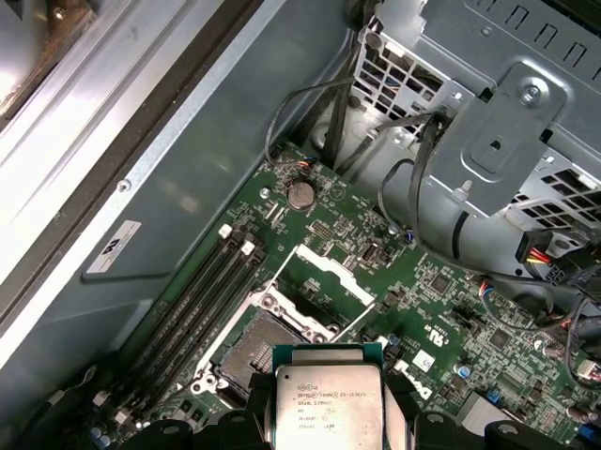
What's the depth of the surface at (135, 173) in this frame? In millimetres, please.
The depth of the surface at (135, 173) is 135 mm.
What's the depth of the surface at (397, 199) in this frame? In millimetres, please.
The depth of the surface at (397, 199) is 293 mm.
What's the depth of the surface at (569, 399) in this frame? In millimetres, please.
The depth of the surface at (569, 399) is 266 mm.
